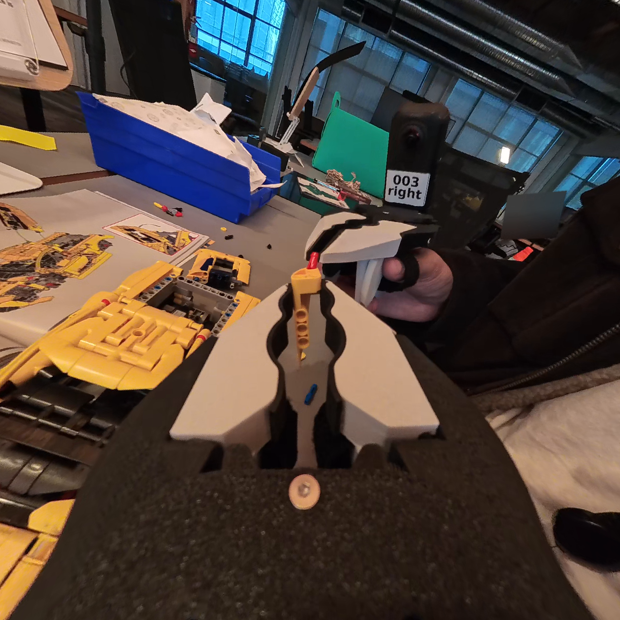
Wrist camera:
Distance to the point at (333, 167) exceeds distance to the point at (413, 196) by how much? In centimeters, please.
102.6 centimetres

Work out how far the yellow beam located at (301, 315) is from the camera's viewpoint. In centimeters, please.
14.3 centimetres

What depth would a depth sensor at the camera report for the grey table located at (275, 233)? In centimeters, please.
51.6 centimetres

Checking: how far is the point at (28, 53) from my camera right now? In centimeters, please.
27.9 centimetres

